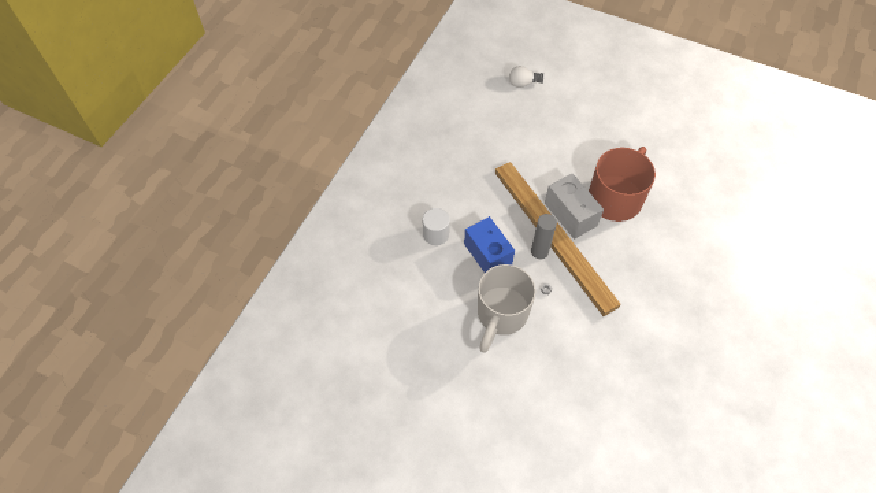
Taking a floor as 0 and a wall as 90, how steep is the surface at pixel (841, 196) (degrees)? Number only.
0

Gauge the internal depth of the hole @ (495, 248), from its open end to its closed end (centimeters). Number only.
1.1

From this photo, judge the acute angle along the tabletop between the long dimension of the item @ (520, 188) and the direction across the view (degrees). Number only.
60

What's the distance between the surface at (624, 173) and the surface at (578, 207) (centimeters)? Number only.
11.7

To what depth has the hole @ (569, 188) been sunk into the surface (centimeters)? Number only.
0.4

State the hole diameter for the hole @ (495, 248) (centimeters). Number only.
2.0

